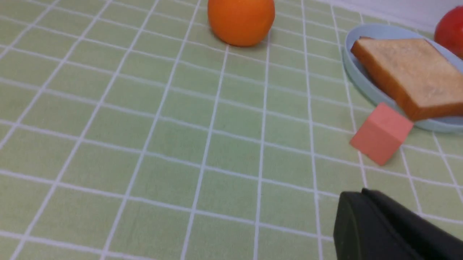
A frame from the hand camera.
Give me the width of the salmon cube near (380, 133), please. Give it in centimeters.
3.5 centimetres, roughly.

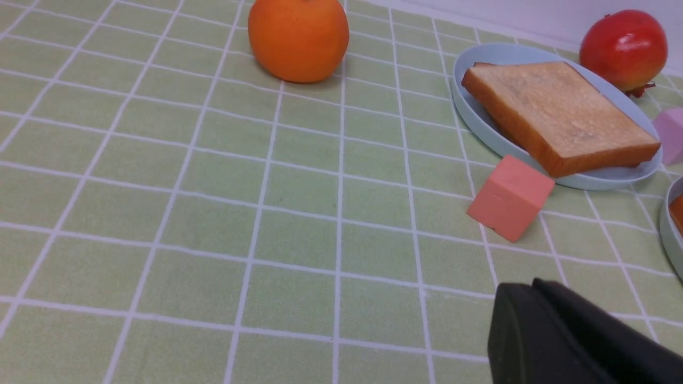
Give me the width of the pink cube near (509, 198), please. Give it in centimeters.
3.6 centimetres, roughly.

